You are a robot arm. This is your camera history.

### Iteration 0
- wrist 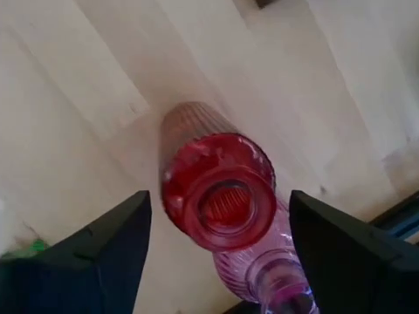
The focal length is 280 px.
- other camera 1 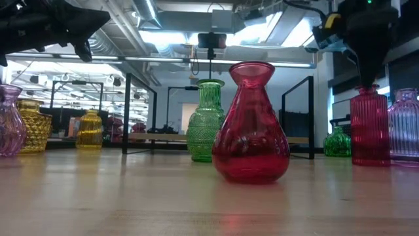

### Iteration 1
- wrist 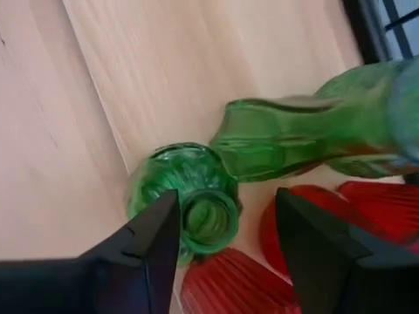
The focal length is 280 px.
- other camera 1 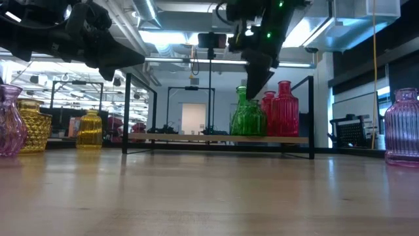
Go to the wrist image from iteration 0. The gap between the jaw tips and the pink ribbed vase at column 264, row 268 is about 0.06m.
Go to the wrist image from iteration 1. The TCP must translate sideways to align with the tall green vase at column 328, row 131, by 0.05m right.
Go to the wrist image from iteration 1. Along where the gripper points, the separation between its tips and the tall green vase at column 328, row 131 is 0.04m.
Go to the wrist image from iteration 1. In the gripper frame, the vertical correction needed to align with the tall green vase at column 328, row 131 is 0.02m up.
